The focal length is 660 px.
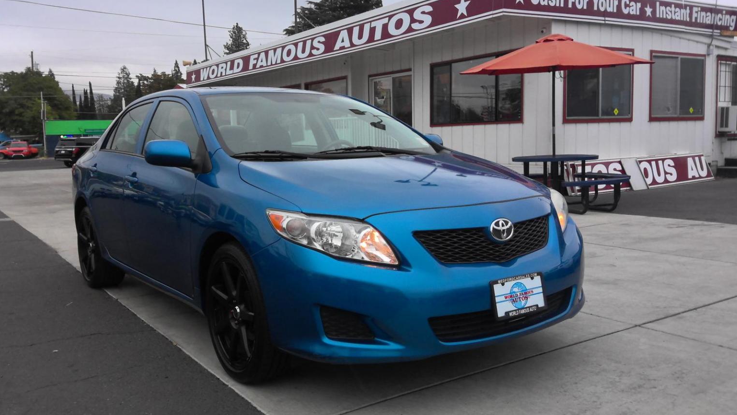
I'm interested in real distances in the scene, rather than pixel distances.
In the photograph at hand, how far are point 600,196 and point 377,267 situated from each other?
31.5 ft

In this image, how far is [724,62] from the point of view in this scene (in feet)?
47.3

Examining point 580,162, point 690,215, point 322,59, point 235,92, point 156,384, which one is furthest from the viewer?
point 322,59

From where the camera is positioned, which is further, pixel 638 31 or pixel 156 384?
pixel 638 31

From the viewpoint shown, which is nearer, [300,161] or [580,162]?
[300,161]

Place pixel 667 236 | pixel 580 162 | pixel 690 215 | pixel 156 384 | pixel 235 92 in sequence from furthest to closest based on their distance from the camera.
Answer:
pixel 580 162 > pixel 690 215 > pixel 667 236 > pixel 235 92 > pixel 156 384

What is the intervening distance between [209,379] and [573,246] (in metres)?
2.05

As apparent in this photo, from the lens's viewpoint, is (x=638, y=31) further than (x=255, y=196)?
Yes

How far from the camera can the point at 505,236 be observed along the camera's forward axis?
10.2 feet

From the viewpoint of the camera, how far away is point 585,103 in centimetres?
1186

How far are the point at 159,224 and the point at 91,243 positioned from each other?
182 centimetres

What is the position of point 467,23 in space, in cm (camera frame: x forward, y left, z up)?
(1126, -168, 314)

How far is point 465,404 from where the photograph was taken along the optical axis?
311cm

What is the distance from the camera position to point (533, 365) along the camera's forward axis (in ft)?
11.7

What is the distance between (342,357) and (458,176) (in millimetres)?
1171

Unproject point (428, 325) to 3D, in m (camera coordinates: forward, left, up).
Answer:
(2.88, -0.26, -0.51)

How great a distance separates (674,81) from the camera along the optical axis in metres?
13.4

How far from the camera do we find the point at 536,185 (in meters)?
3.74

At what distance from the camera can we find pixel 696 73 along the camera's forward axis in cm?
1381

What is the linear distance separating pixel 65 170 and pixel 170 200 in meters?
27.8

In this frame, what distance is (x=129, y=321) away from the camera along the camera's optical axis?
15.0ft

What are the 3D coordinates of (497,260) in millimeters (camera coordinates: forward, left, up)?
(3075, -597, -243)

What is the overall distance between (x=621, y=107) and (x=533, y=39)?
2.28m
